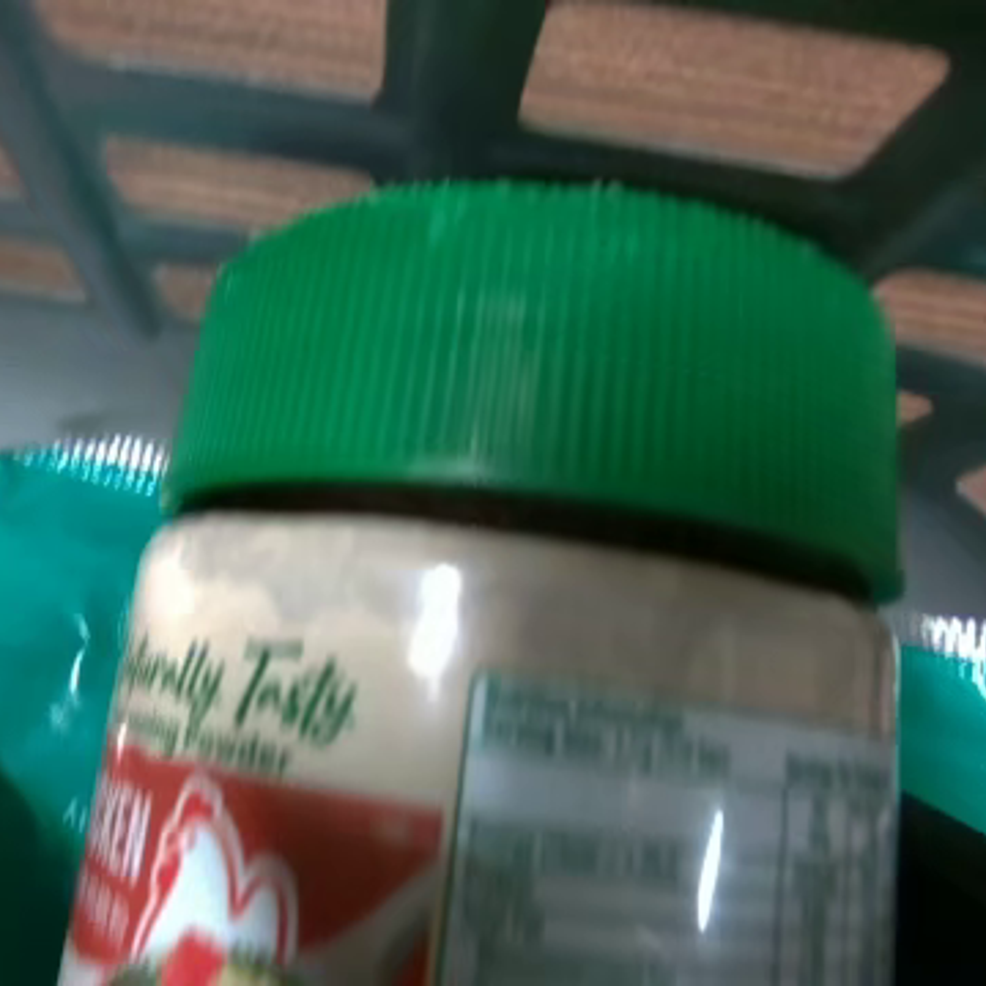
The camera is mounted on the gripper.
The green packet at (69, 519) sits 5.5 cm from the gripper's fingertips.
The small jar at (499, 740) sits 4.4 cm from the gripper's fingertips.
